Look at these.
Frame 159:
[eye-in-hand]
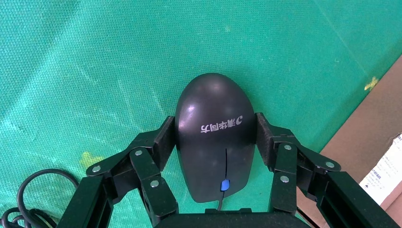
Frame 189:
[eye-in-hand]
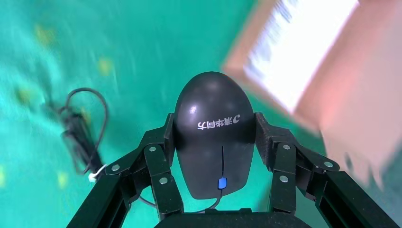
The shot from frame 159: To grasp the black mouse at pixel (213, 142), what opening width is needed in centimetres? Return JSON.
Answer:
{"estimate_cm": 5.7}
